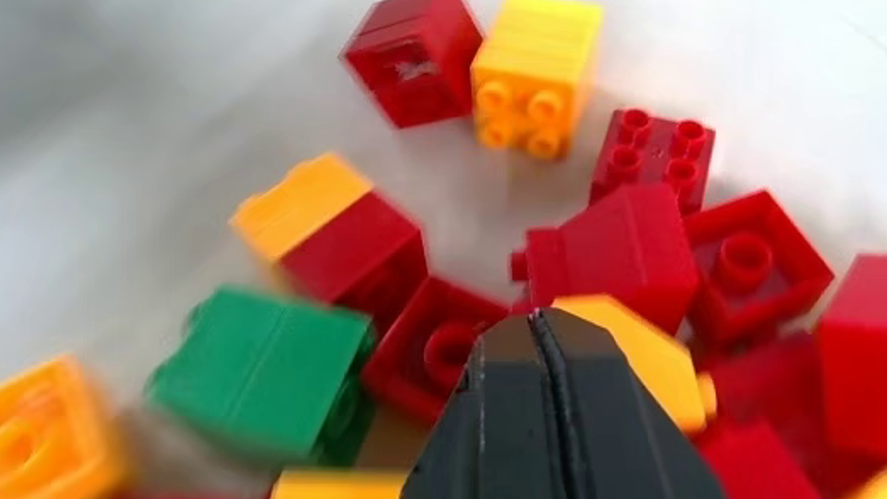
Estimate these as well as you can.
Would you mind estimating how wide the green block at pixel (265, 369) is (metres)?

0.038 m

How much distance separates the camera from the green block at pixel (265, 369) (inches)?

5.0 in

